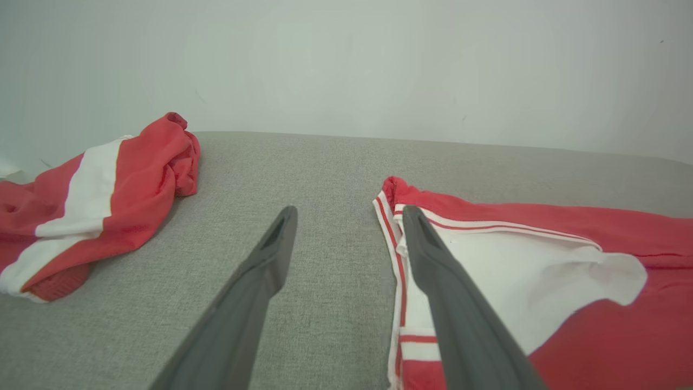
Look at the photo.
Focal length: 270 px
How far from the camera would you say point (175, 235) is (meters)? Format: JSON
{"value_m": 0.229}
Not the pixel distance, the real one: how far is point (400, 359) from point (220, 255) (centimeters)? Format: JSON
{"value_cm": 15.7}
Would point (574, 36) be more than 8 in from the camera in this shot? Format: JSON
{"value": true}
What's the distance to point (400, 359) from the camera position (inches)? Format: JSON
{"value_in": 6.2}
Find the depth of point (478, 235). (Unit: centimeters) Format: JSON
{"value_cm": 23.6}
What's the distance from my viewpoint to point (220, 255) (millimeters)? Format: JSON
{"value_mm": 214}
